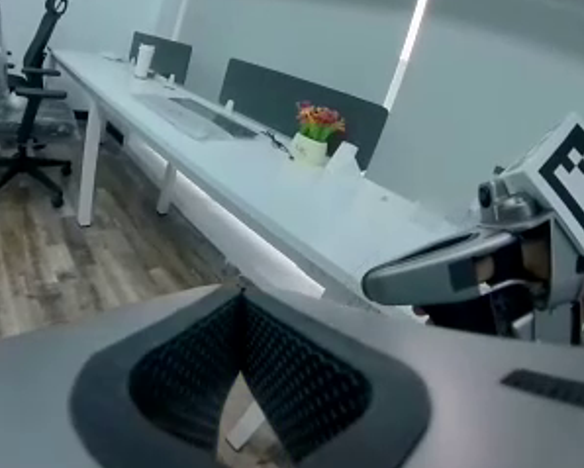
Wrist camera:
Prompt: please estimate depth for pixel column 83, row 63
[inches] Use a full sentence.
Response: Seen from the camera, pixel column 83, row 63 lies at a depth of 46.8 in.

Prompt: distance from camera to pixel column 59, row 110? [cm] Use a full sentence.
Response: The distance from the camera to pixel column 59, row 110 is 119.6 cm.

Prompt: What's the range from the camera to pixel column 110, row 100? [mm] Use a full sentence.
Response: In camera coordinates, pixel column 110, row 100 has a depth of 829 mm.

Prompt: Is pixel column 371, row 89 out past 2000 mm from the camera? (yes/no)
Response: No

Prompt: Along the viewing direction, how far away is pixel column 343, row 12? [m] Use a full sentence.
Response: Pixel column 343, row 12 has a depth from the camera of 1.145 m.

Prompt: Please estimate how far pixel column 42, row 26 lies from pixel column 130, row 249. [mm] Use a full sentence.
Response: The segment joining pixel column 42, row 26 and pixel column 130, row 249 has a length of 1789 mm.

